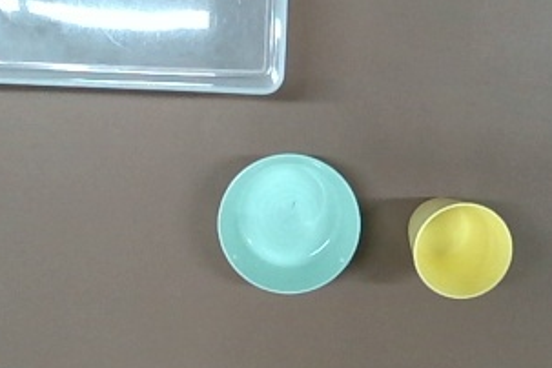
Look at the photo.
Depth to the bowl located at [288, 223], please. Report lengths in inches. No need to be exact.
25 in

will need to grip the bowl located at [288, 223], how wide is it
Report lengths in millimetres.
124 mm

